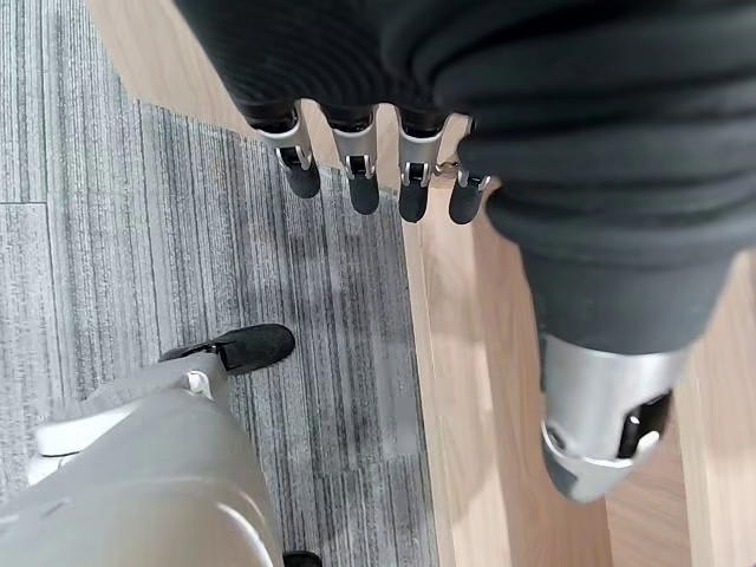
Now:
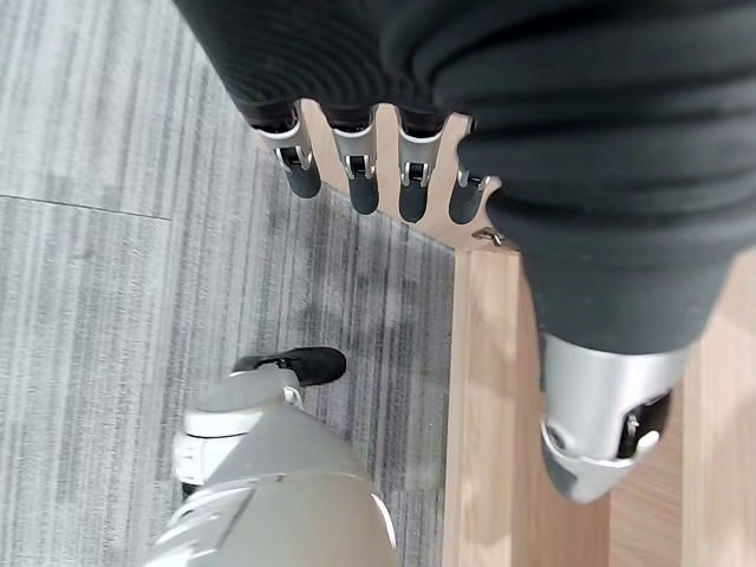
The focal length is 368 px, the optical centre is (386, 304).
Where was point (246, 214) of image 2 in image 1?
[138, 183]
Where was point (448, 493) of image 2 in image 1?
[431, 455]
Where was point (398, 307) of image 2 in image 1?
[344, 267]
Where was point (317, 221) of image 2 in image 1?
[229, 180]
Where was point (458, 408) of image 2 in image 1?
[427, 364]
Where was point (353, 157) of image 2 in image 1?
on the gripper
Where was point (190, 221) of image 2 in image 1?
[70, 201]
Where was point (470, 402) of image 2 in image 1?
[438, 355]
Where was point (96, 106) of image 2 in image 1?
out of view
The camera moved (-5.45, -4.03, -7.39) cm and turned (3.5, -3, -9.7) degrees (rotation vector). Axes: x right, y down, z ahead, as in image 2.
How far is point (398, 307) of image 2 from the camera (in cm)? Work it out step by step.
In image 1: (344, 267)
Lens distortion: small
Without the rotation = (344, 267) rotated by (-3.5, 3, 9.7) degrees = (368, 285)
Parallax in x = 368 − 398 = -30 px
Pixels from centre = 368 − 386 = -18 px
Depth = (focal length × move right − pixels from centre × move ahead) ÷ parallax = (368 × (-5.45) − (-18) × (-7.39)) ÷ (-30) = (-2005.6 − 133.02) ÷ (-30) = -2138.62 ÷ (-30) = 71.3 cm
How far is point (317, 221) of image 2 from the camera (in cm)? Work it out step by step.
In image 1: (229, 180)
Lens distortion: small
Without the rotation = (229, 180) rotated by (-3.5, 3, 9.7) degrees = (274, 185)
Parallax in x = 274 − 317 = -43 px
Pixels from centre = 274 − 386 = -112 px
Depth = (focal length × move right − pixels from centre × move ahead) ÷ parallax = (368 × (-5.45) − (-112) × (-7.39)) ÷ (-43) = (-2005.6 − 827.68) ÷ (-43) = -2833.28 ÷ (-43) = 65.9 cm
